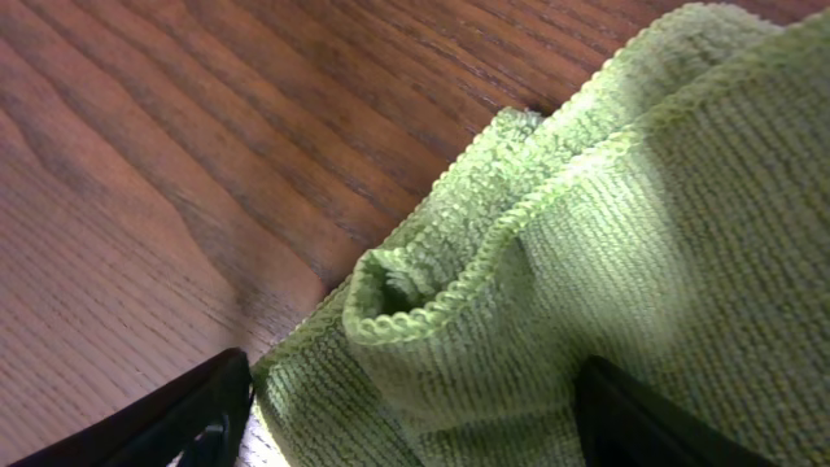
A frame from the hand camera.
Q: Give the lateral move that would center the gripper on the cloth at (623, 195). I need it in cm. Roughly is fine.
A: 4 centimeters to the right.
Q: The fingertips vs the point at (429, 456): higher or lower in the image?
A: Higher.
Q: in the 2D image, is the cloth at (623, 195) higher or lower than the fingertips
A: Higher.
